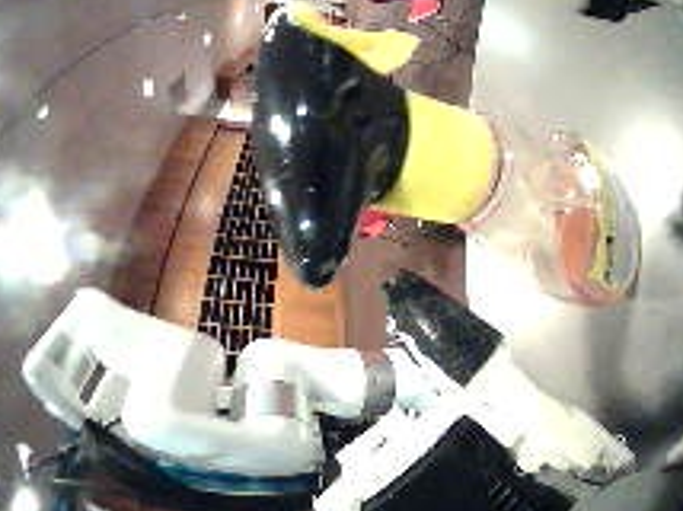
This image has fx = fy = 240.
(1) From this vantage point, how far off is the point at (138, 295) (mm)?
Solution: around 2309 millimeters
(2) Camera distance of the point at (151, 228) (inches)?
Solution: around 103.5 inches
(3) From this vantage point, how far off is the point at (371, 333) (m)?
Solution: around 2.117 meters
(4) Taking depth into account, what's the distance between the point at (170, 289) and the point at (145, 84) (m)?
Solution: around 2.500 meters
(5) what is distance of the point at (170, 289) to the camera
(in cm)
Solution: around 245.8 centimeters
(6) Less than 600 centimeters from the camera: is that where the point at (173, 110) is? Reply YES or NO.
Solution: YES
